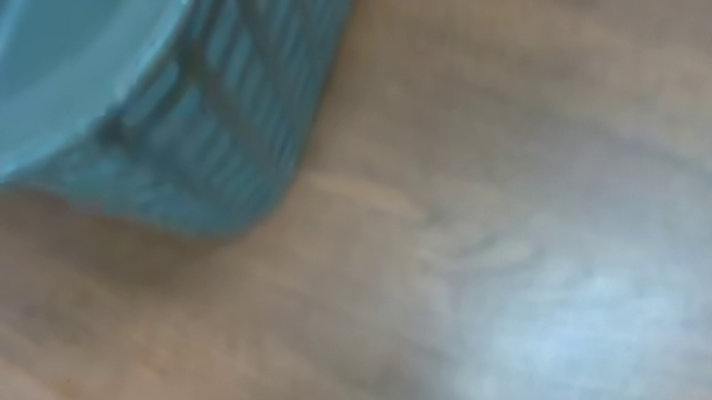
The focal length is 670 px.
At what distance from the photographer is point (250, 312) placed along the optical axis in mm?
426

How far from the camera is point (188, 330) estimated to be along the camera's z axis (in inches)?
16.85

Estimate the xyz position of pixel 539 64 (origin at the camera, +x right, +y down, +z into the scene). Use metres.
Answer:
(0.123, -0.090, 0.443)

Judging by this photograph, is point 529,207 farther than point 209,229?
Yes

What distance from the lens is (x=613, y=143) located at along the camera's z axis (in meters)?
0.42

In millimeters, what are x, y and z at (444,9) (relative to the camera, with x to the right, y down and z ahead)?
(62, -131, 462)

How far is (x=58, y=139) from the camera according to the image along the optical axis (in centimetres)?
17.8

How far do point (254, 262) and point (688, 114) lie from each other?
0.969ft

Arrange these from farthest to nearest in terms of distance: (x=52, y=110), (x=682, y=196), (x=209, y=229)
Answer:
(x=682, y=196)
(x=209, y=229)
(x=52, y=110)

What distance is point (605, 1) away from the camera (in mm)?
448

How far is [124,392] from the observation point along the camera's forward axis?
42.3 cm

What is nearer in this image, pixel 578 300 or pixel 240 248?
pixel 578 300

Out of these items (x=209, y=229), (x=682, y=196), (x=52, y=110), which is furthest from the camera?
(x=682, y=196)

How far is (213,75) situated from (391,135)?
0.21 meters

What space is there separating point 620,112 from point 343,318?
222mm

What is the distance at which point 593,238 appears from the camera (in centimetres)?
40.8

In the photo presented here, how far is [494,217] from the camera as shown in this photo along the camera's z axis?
42.0 centimetres

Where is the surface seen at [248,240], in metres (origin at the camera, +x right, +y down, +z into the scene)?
(-0.068, 0.026, 0.438)

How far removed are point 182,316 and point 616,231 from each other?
0.28 m

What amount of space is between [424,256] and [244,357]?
128 mm

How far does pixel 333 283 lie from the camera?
423 millimetres

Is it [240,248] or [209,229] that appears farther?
[240,248]

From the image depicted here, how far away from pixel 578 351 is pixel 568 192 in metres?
0.10
